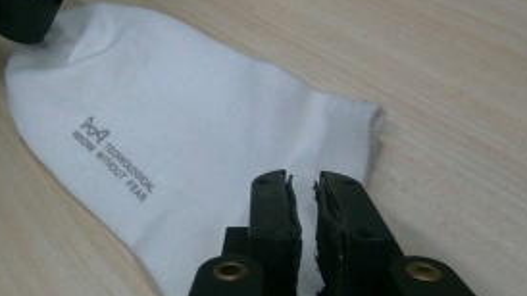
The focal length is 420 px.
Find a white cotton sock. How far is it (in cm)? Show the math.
Position in the image: (158, 116)
Opposite edges: (142, 263), (232, 50)
Size in the image = √((232 − 142)² + (263 − 50)²) = 231 px
Actual size ≈ 8.6 cm
Depth = focal length × actual size / size in the image = 420 × 8.6 / 231 = 15.6 cm
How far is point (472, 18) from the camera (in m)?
0.152
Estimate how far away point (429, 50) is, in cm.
15.0
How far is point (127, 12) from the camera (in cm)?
18.5
